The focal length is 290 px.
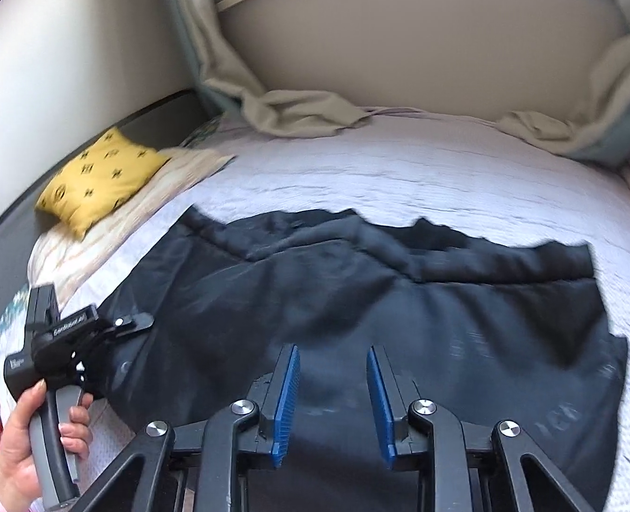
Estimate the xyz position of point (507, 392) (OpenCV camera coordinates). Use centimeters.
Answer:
(10.7, 7.4, 12.1)

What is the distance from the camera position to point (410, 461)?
59mm

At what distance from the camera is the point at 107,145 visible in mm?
684

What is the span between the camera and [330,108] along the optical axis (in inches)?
28.67

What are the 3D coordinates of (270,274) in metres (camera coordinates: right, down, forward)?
(-0.034, 0.014, 0.222)

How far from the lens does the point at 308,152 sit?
626 millimetres

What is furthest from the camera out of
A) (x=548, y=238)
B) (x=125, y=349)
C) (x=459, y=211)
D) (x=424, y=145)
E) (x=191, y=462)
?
(x=424, y=145)

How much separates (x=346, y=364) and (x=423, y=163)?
0.446m

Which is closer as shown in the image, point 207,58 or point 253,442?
point 253,442

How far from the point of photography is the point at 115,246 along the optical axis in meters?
0.530

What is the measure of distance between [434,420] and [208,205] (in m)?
0.573

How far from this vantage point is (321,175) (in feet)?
1.731

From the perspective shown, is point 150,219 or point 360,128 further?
point 360,128

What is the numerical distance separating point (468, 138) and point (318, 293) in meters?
0.585

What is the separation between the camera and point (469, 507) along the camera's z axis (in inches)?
1.37

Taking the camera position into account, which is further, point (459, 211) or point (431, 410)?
point (459, 211)

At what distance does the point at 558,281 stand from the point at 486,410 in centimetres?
9.4

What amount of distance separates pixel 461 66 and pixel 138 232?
0.912 meters

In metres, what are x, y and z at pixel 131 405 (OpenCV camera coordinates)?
(-0.150, 0.115, 0.175)

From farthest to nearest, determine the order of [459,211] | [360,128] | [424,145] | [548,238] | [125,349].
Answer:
[360,128] → [424,145] → [459,211] → [548,238] → [125,349]

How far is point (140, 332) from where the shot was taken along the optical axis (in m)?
0.232

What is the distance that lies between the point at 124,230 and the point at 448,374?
0.673 meters

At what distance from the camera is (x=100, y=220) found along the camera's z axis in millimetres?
586
